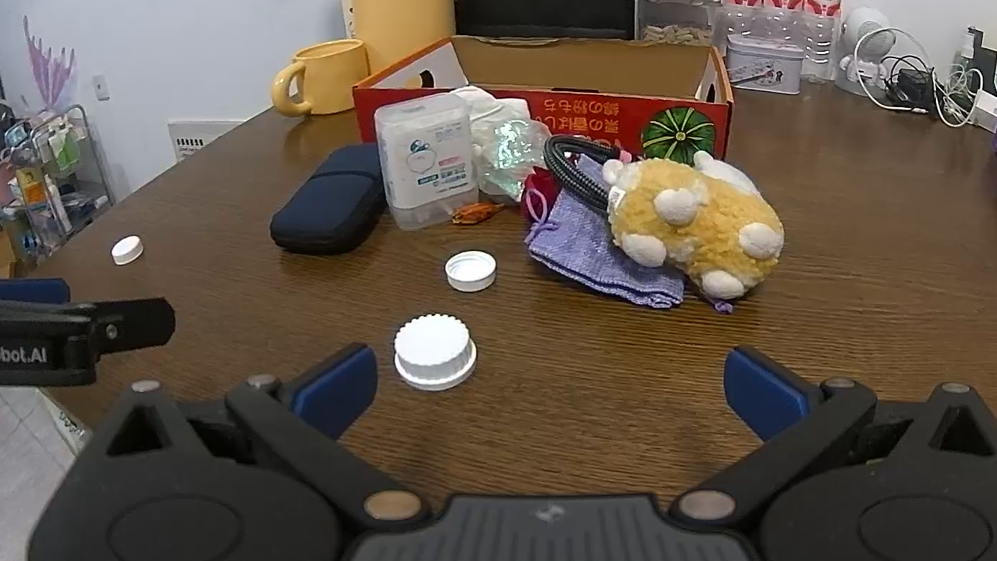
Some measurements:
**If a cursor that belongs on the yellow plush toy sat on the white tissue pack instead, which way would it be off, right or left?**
Left

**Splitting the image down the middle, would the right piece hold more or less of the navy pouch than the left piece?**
Less

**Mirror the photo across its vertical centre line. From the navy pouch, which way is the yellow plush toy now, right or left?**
Left

